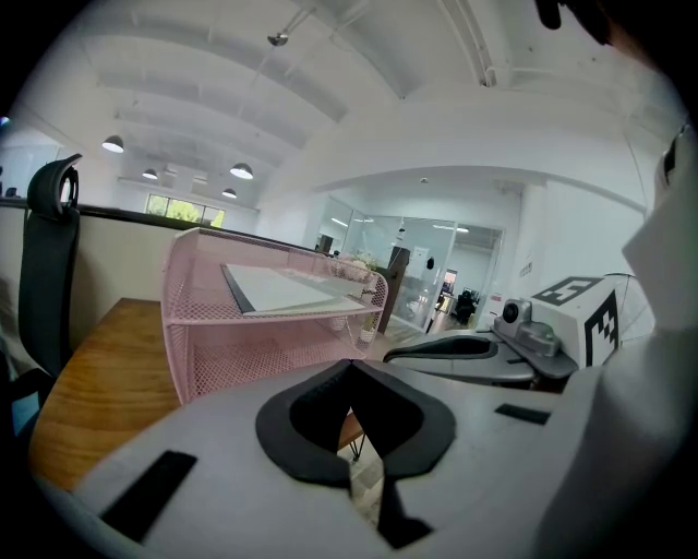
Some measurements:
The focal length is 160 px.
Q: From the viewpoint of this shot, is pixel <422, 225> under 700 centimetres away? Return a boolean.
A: true
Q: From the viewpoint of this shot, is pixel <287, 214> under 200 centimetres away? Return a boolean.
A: false
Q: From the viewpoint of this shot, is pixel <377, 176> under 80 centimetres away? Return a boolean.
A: false
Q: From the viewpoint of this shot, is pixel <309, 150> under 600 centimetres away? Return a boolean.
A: true
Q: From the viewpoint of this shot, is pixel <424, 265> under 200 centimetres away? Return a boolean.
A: false
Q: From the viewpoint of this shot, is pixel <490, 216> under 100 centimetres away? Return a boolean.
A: false
